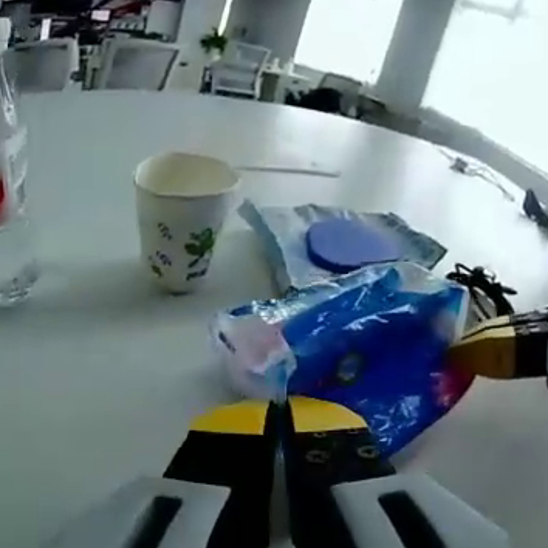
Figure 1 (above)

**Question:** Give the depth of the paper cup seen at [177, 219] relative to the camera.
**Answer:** 18.2 cm

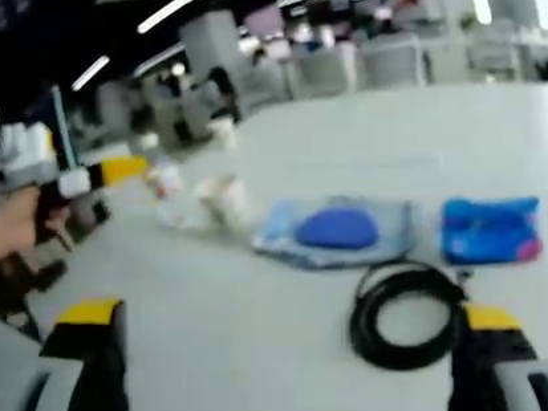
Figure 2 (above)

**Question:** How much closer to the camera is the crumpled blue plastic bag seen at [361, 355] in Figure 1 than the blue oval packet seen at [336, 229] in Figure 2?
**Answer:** 20.8 cm

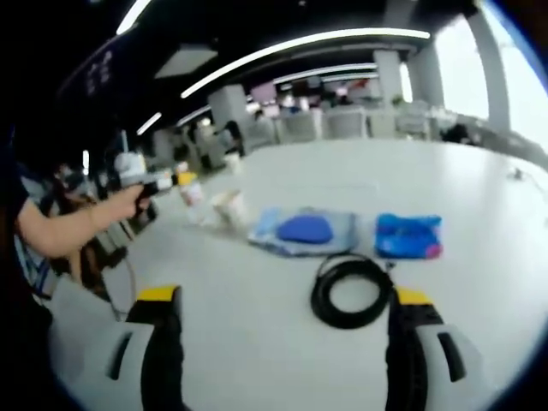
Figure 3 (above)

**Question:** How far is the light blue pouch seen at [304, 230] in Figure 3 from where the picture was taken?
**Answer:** 34.3 cm

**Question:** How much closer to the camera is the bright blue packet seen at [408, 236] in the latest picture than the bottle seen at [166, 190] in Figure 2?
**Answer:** 20.9 cm

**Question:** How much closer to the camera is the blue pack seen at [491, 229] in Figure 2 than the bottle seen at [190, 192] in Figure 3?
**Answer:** 17.3 cm

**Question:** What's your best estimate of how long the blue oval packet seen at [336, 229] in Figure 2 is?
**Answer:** 10.4 cm

